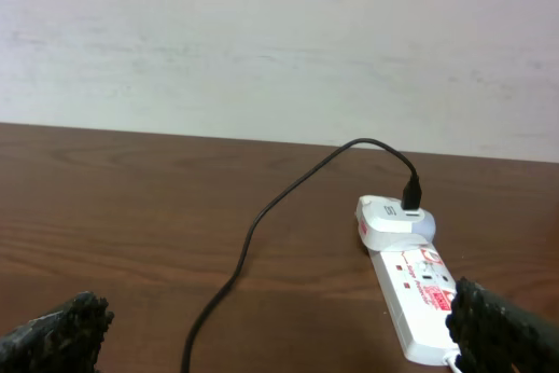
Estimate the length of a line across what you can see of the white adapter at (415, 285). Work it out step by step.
Real span ~ 15.4 cm
Endpoints: (387, 198), (442, 365)
Apparent span = sqrt((442 - 387)**2 + (365 - 198)**2) = 176 px
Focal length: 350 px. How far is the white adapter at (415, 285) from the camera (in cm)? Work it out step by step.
Distance from the camera = focal length * real span / apparent span = 350 * 15.4 / 176 = 30.6 cm
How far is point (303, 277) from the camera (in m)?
0.336
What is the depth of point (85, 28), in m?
0.533
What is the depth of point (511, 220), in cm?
44.3
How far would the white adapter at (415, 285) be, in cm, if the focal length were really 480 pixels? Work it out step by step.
Distance from the camera = focal length * real span / apparent span = 480 * 15.4 / 176 = 42.0 cm
